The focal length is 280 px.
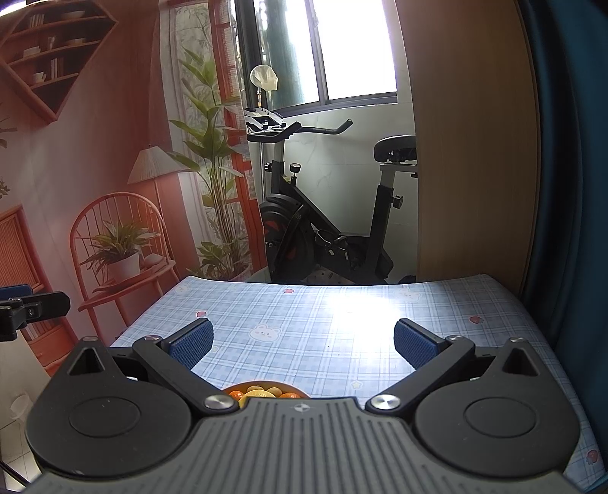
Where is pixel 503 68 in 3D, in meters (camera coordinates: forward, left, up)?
(0.418, -0.470, 0.413)

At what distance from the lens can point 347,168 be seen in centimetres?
145.0

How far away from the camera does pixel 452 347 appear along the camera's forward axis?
0.077m

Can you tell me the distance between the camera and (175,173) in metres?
1.037

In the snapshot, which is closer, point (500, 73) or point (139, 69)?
point (500, 73)

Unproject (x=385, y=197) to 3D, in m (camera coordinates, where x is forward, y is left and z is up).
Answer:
(1.062, -0.344, 0.204)

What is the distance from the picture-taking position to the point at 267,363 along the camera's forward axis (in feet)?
1.558

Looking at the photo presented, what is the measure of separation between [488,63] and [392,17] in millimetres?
868

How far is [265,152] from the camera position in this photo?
1.510 meters

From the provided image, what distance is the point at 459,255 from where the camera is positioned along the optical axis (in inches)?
26.38

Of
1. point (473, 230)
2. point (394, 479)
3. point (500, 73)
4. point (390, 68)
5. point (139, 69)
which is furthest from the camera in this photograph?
point (390, 68)

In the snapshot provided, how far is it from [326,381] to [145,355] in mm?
402

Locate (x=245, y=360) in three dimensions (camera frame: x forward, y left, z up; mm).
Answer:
(486, 93, -201)

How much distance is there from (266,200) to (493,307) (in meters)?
1.202

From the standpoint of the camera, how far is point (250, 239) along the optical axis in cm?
139.4

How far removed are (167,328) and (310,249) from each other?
0.921 meters

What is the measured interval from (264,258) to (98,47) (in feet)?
4.178

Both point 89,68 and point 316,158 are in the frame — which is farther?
point 316,158

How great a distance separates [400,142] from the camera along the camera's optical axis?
0.845 metres

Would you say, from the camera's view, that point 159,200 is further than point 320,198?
No

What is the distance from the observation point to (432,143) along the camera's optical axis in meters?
0.600

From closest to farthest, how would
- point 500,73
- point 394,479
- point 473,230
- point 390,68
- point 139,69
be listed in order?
point 394,479 < point 500,73 < point 473,230 < point 139,69 < point 390,68

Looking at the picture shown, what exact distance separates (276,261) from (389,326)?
3.467 feet
